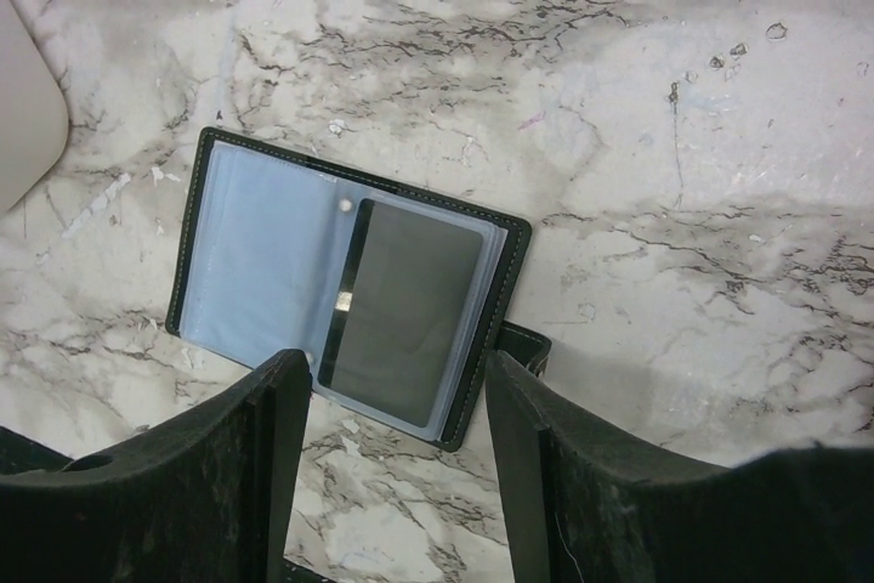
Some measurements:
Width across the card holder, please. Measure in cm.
Around 9.8 cm.
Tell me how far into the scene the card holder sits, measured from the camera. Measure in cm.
Around 22.4 cm.
